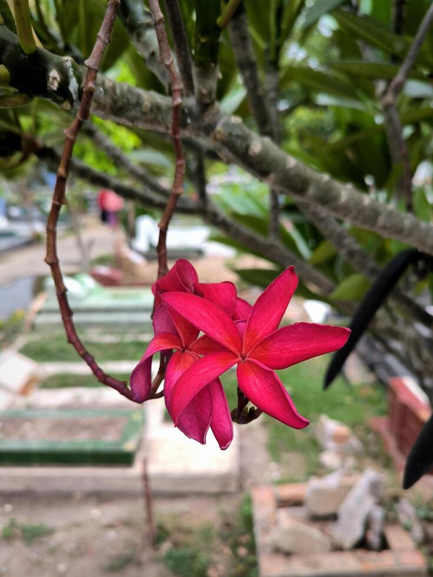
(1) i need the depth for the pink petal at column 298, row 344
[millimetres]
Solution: 366 millimetres.
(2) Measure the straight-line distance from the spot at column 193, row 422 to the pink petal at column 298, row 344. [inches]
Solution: 2.4 inches.
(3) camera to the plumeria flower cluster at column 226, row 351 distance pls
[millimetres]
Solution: 370 millimetres.
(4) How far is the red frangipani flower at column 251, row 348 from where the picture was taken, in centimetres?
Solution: 37.0 centimetres.
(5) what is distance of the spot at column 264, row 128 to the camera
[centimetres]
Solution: 54.1 centimetres.
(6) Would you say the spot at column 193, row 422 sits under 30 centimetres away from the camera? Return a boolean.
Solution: False
